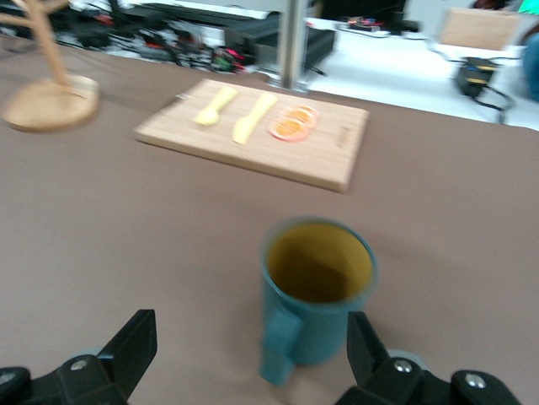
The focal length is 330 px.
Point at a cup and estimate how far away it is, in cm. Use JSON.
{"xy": [298, 337], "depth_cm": 23.0}
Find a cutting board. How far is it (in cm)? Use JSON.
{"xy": [321, 160], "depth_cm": 47.1}
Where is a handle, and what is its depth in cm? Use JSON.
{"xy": [283, 326], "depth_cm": 21.1}
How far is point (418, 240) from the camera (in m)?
0.383
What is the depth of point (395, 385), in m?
0.095
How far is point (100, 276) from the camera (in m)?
0.324
